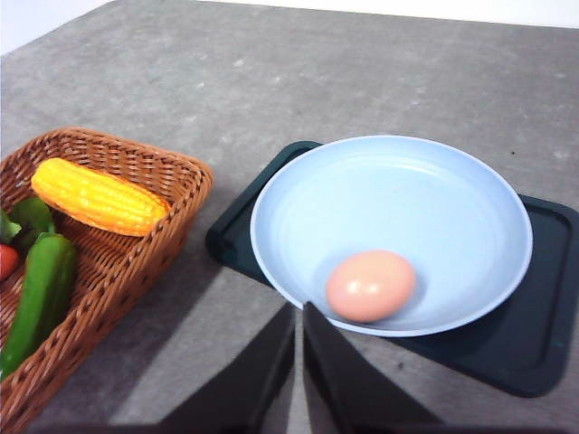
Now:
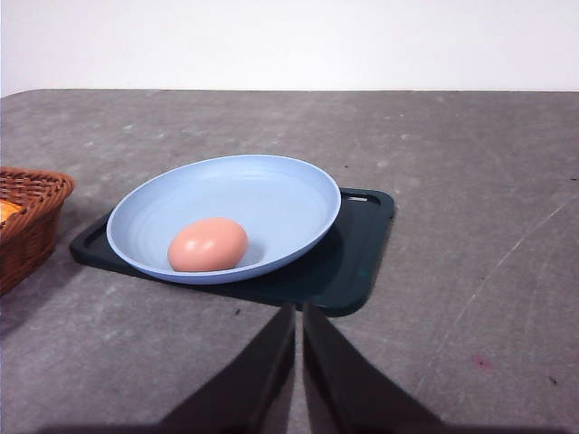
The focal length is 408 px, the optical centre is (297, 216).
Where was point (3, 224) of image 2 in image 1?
[151, 237]
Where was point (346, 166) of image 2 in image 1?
[512, 153]
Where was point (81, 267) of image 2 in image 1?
[219, 267]
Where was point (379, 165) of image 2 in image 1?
[557, 155]
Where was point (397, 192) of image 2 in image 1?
out of view
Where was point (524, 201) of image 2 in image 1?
out of view
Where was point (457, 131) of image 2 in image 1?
out of view
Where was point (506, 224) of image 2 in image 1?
out of view
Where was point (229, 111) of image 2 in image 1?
[352, 47]
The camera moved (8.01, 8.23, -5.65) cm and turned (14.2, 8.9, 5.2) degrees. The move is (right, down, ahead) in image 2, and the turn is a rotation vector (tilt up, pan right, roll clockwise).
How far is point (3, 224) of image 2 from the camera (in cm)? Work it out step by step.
In image 1: (151, 237)
Lens distortion: small
Without the rotation = (151, 237) rotated by (-14.2, -8.9, -5.2) degrees = (72, 366)
Disparity in y = 366 - 224 = 142 px
Pixels from centre = 366 - 216 = 150 px
Depth = (focal length * move down - pixels from centre * move ahead) / disparity = (408 * 8.23 - 150 * (-5.65)) / 142 = (3357.84 - (-847.5)) / 142 = 4205.34 / 142 = 29.6 cm
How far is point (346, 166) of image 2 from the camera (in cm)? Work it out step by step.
In image 1: (512, 153)
Lens distortion: small
Without the rotation = (512, 153) rotated by (-14.2, -8.9, -5.2) degrees = (433, 240)
Disparity in x = 433 - 346 = 87 px
Pixels from centre = 433 - 297 = 136 px
Depth = (focal length * move right - pixels from centre * move ahead) / disparity = (408 * 8.01 - 136 * (-5.65)) / 87 = (3268.08 - (-768.4)) / 87 = 4036.48 / 87 = 46.4 cm
